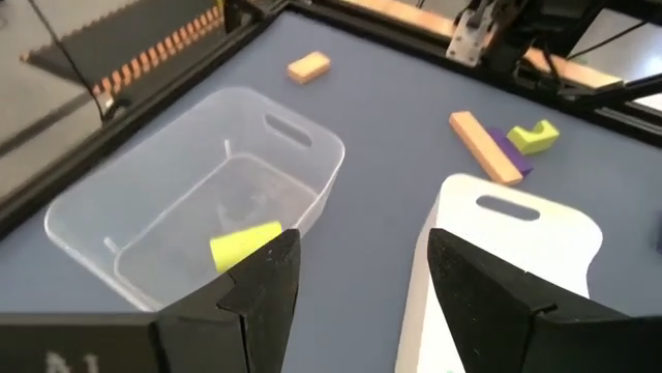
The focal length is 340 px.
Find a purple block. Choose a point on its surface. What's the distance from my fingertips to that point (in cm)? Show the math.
Where the fingertips would meet: pixel (364, 248), depth ≈ 11.0 cm
Purple block: pixel (515, 156), depth ≈ 41.6 cm
Forward = object depth - fingertip depth = 41.6 - 11.0 = 30.6 cm
Right of the fingertips ≈ 21.7 cm
Down from the fingertips ≈ -6.0 cm
Straight-line distance = √(forward² + right² + down²) = √(30.6² + 21.7² + (-6.0)²) = 38.0 cm
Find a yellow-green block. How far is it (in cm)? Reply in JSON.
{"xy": [534, 140], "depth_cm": 42.1}
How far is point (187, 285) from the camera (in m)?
0.28
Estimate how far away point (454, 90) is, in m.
0.50
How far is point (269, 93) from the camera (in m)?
0.44
